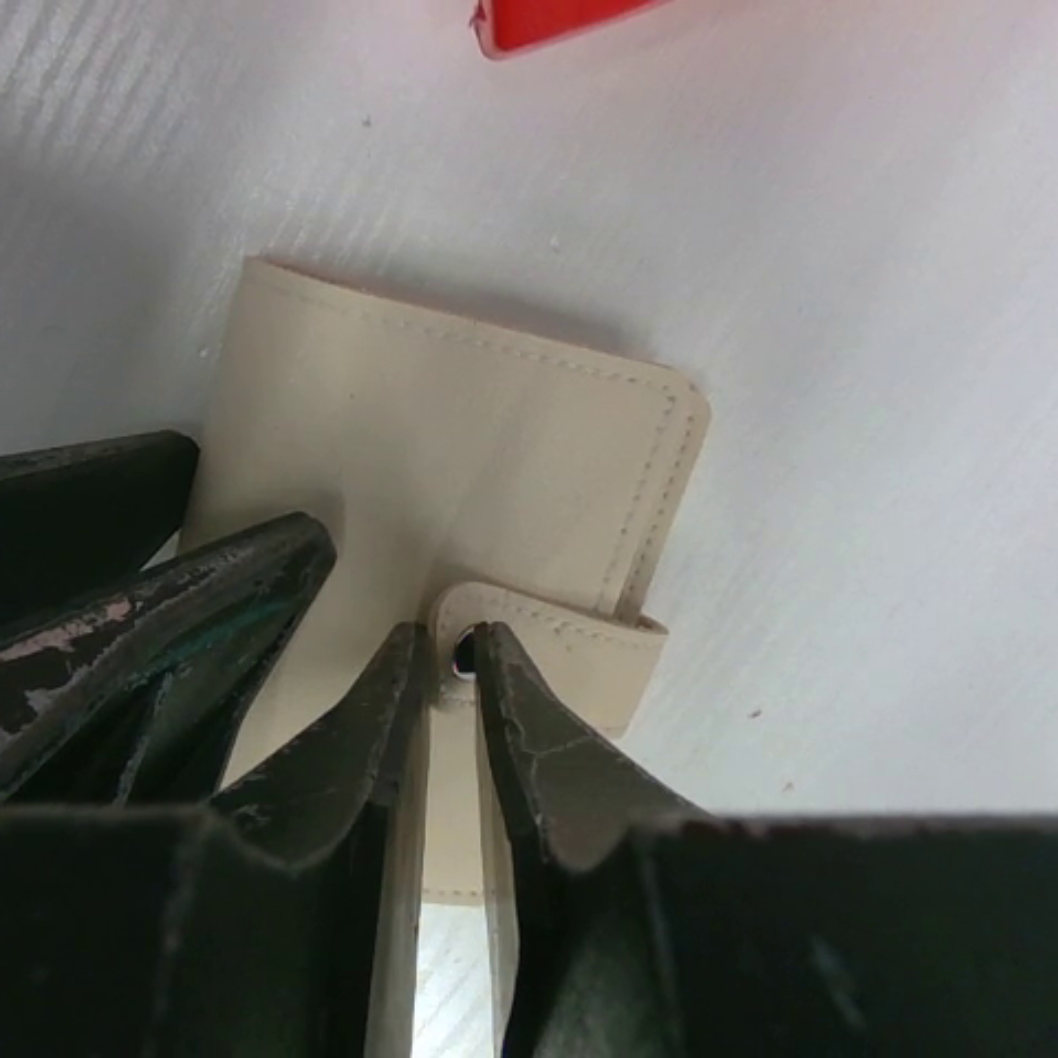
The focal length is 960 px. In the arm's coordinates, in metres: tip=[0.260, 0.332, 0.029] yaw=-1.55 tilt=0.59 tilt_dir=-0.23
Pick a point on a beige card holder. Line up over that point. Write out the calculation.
Beige card holder: pixel (486, 446)
Spot straight below the gripper: (445, 632)
Gap right in the image: about 0.007 m
Gap up in the image: about 0.029 m
Image right, in the arm's axes = (cos(yaw), sin(yaw)) = (cos(-1.55), sin(-1.55)) = (0.021, -1.000)
Image up, in the arm's axes = (-sin(yaw), cos(yaw)) = (1.000, 0.021)
Move = gap right * image right + gap up * image up = 0.007 * (0.021, -1.000) + 0.029 * (1.000, 0.021) = (0.029, -0.006) m
Goal = tip + move = (0.260, 0.332) + (0.029, -0.006) = (0.289, 0.326) m
Length of the move = sqrt(0.029^2 + (-0.006)^2) = 0.030 m
Lined up before the move (within 0.02 m)? 0.030 >= 0.02, so no
